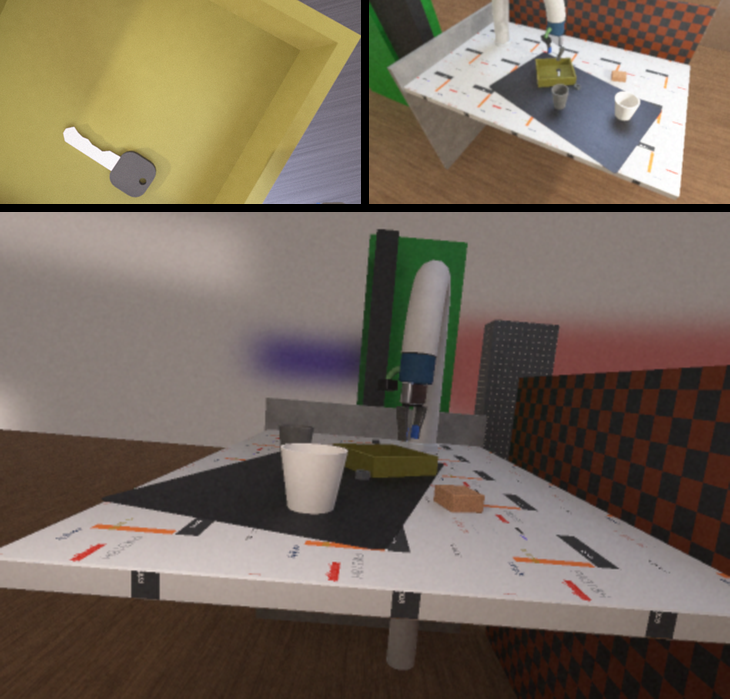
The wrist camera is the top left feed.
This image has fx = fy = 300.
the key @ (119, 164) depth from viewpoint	15.8 cm.
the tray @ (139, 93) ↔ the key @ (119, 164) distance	4.0 cm.
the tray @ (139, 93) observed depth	15.9 cm.
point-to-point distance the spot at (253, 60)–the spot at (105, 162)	9.4 cm.
